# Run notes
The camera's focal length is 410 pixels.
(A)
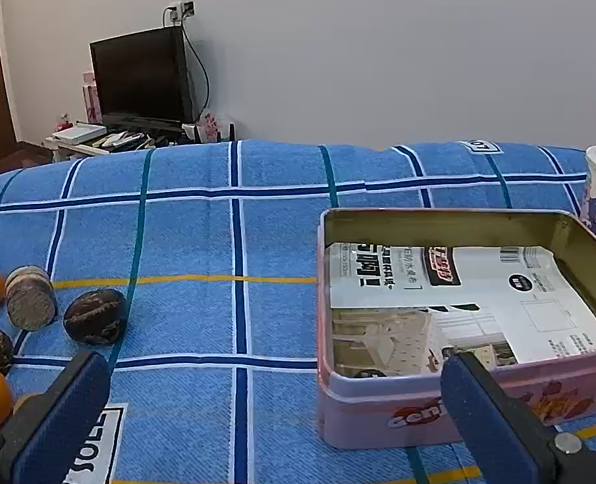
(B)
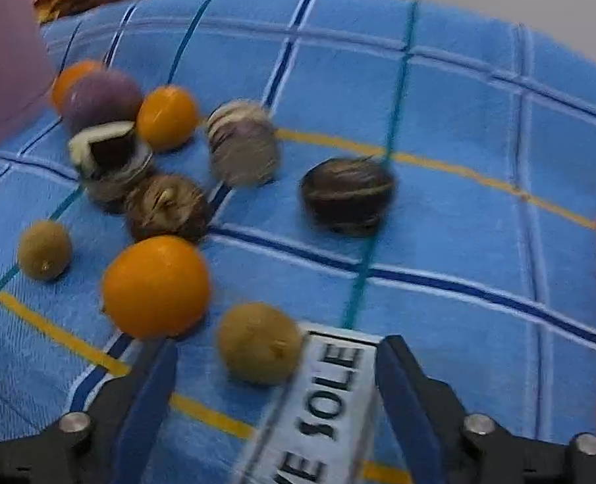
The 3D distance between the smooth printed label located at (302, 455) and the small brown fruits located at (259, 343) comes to 3.9 cm.
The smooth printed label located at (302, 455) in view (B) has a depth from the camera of 11.5 cm.
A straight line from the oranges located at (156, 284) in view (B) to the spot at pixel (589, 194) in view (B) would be 24.1 cm long.
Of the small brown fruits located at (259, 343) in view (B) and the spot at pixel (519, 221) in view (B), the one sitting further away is the spot at pixel (519, 221) in view (B).
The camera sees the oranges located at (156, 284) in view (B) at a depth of 13.0 cm.
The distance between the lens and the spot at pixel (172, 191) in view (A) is 32.4 cm.
